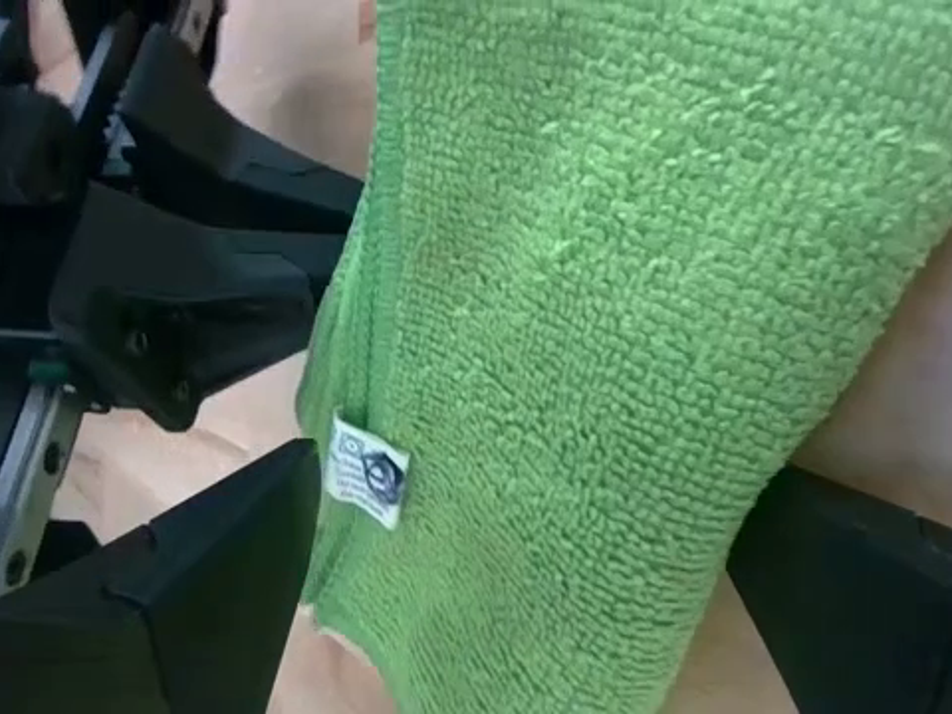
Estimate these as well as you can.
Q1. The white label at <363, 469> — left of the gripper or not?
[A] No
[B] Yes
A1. [B]

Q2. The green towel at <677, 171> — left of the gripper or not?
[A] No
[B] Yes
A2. [A]

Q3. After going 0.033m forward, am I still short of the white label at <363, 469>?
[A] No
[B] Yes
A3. [A]

